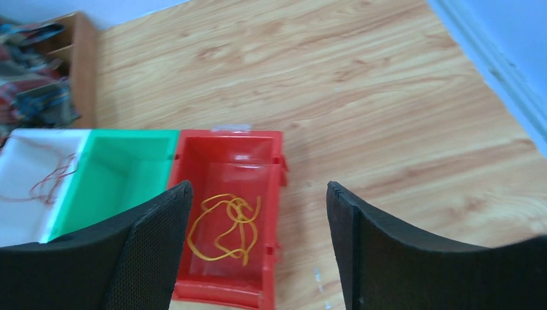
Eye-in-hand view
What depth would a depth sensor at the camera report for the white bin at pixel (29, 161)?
About 0.375 m

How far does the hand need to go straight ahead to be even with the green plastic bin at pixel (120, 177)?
About 0.138 m

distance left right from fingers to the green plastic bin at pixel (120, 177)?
0.202 m to the left

